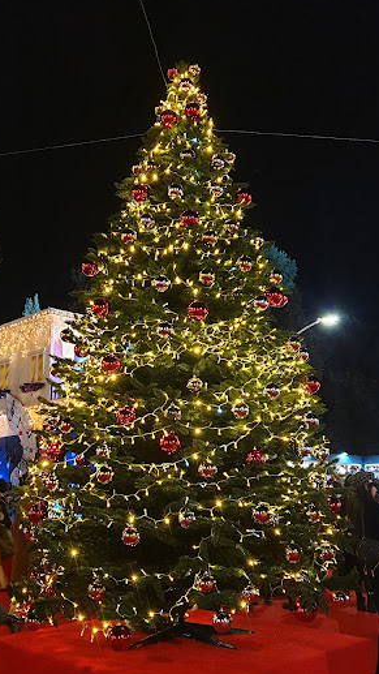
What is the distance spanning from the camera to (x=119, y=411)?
17.7ft

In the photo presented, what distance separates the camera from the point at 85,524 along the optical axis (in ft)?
17.9

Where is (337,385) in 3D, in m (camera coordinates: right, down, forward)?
(8.19, 2.67, 37.46)

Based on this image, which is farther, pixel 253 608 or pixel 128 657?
pixel 253 608

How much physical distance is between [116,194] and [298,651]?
14.8 feet

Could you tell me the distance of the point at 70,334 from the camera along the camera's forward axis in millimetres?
6883

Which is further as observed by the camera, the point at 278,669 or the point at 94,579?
the point at 94,579

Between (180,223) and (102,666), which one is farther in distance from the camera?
(180,223)

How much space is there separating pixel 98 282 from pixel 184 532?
8.30ft

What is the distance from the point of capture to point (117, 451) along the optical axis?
19.5ft

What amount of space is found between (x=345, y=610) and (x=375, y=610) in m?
0.38

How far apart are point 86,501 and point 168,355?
4.61 feet

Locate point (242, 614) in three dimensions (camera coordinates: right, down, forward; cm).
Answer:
(58, 301, 727)

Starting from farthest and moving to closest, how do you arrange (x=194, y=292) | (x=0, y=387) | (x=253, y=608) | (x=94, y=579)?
1. (x=0, y=387)
2. (x=253, y=608)
3. (x=194, y=292)
4. (x=94, y=579)

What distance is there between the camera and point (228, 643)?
505 centimetres

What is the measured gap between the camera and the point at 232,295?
6.44 meters

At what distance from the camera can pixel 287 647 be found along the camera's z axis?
481 cm

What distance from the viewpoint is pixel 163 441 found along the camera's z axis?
5.24m

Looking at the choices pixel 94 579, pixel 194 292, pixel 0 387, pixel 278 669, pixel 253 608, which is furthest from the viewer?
pixel 0 387

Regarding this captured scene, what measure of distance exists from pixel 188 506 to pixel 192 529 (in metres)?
0.51

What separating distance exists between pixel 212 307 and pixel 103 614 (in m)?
2.93

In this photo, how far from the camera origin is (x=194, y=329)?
5.96 metres

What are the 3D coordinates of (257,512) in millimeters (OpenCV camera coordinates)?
(528, 1371, 5245)
